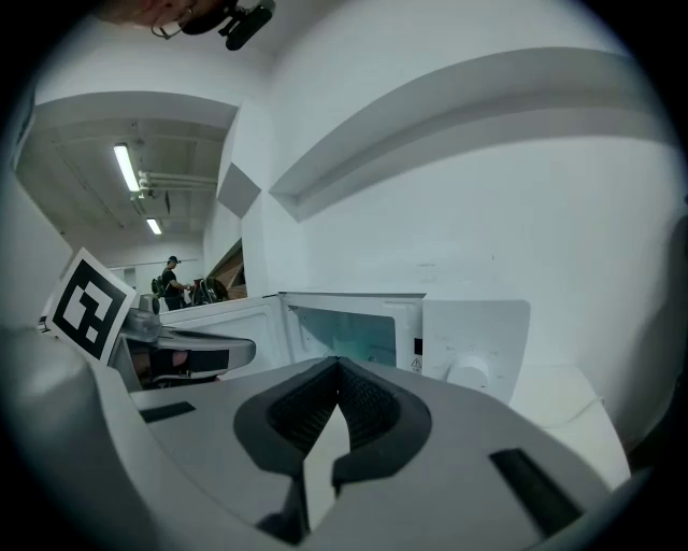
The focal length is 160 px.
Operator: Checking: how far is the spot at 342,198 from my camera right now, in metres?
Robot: Looks like 0.587 metres.
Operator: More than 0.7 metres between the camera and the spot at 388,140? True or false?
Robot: false
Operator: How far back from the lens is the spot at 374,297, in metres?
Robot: Estimated at 0.213 metres.
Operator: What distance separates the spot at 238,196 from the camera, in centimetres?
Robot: The camera is 74.2 centimetres from the spot at 238,196.
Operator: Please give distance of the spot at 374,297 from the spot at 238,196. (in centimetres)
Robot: Best guess: 93.2 centimetres.
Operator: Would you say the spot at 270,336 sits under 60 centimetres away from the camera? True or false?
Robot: true
